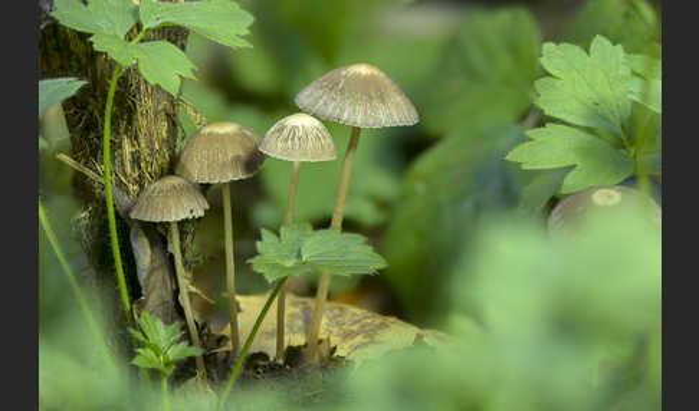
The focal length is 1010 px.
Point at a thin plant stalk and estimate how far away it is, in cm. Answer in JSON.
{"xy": [108, 186], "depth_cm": 29.3}
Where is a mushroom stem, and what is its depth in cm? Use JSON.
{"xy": [335, 224], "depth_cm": 32.6}
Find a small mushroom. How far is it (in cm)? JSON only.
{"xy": [358, 112], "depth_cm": 30.5}
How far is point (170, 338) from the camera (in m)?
0.303
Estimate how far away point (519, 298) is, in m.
0.166
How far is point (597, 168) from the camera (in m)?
0.304
